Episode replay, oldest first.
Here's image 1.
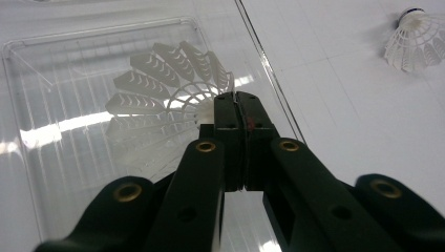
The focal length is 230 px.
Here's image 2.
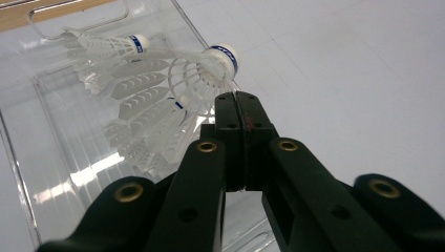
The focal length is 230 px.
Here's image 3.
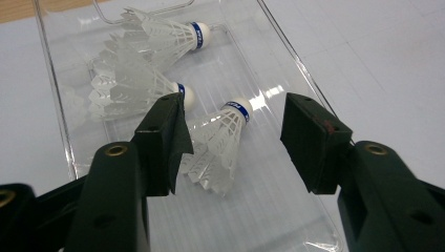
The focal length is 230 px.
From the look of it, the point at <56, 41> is 23.8 cm from the camera.
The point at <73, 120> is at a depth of 20.8 cm.
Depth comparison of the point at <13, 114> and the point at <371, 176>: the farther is the point at <13, 114>.
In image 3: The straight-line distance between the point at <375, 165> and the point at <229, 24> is 23.6 cm.
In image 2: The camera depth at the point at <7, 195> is 19.6 cm.
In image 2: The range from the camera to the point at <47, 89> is 24.0 cm.
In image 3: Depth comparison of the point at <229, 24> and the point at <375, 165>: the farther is the point at <229, 24>.
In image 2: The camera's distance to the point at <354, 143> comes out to 25.7 cm.
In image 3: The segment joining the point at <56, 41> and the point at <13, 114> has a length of 8.6 cm.
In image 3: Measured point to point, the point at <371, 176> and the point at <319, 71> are 20.6 cm apart.
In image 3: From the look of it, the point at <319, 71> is 24.7 cm from the camera.
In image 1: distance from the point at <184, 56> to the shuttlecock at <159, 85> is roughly 3.0 cm
